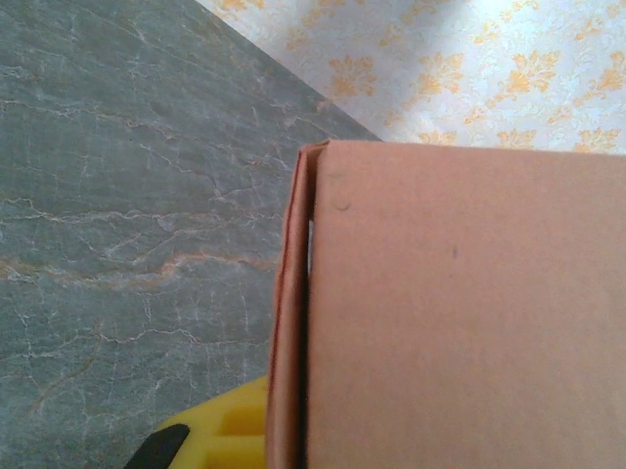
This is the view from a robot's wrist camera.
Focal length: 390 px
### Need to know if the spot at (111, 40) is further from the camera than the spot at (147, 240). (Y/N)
Y.

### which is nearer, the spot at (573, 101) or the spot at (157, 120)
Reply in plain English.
Of the spot at (573, 101) and the spot at (157, 120), nearest the camera position is the spot at (157, 120).

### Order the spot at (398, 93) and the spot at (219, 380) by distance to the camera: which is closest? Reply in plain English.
Of the spot at (398, 93) and the spot at (219, 380), the one in front from the camera's view is the spot at (219, 380).

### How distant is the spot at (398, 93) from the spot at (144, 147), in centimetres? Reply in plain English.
The direct distance between the spot at (144, 147) and the spot at (398, 93) works out to 29 cm.

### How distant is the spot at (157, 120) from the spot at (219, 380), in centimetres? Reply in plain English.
The estimated distance from the spot at (157, 120) to the spot at (219, 380) is 17 cm.

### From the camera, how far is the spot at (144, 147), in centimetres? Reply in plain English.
From the viewpoint of this photo, the spot at (144, 147) is 24 cm away.

